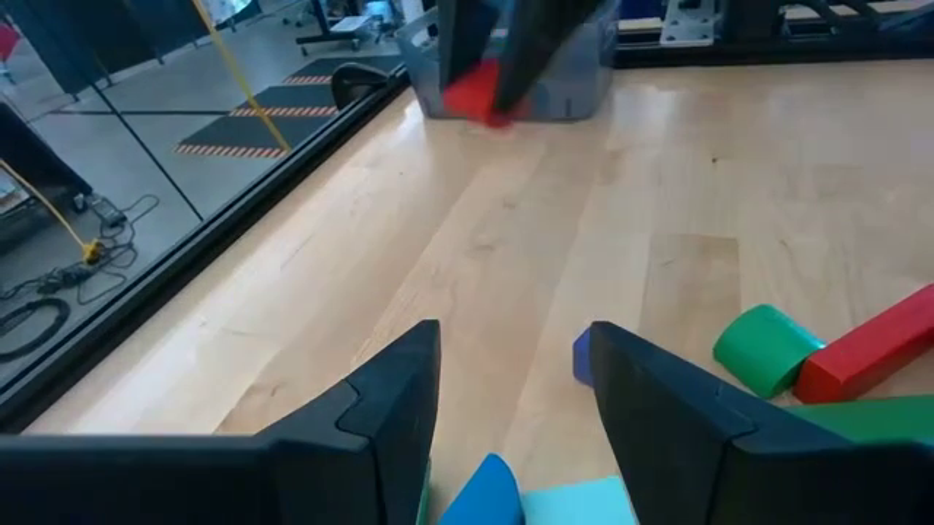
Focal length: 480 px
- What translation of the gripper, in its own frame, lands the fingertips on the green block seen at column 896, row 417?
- The TCP reaches the green block seen at column 896, row 417 after a tool-frame translation of 14.5 centimeters to the right, 5.5 centimeters down and 4.6 centimeters forward.
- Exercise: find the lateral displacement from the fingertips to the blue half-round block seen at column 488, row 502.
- Best guess: 0.4 centimeters to the left.
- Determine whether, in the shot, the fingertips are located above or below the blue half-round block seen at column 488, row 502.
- In the shot, the fingertips are above the blue half-round block seen at column 488, row 502.
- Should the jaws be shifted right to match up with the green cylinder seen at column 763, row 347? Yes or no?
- Yes.
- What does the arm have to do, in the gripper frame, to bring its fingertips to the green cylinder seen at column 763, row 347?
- Move 11.4 centimeters to the right, 4.5 centimeters down and 8.0 centimeters forward.
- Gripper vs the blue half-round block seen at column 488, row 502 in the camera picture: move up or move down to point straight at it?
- Shift down.
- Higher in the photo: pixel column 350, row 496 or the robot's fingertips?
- In the photo, the robot's fingertips appear higher than pixel column 350, row 496.
